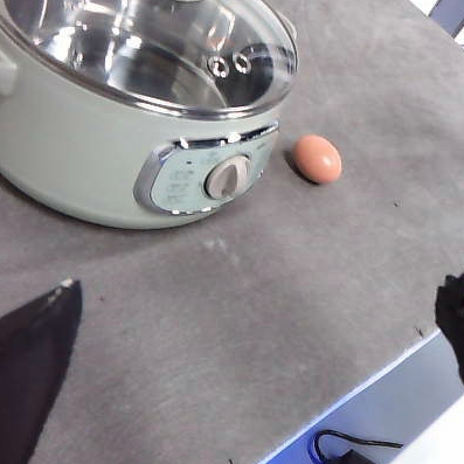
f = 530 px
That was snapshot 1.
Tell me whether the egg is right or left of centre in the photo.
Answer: right
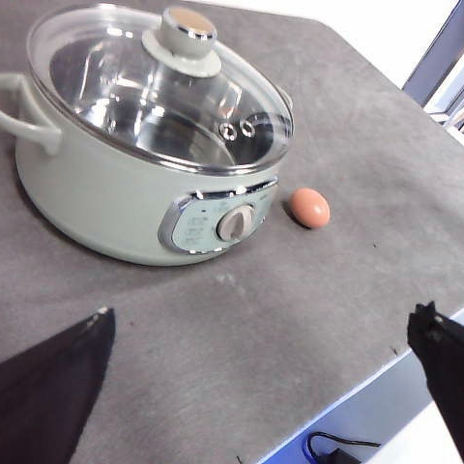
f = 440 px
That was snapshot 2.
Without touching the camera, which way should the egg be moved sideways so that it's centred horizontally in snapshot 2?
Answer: left
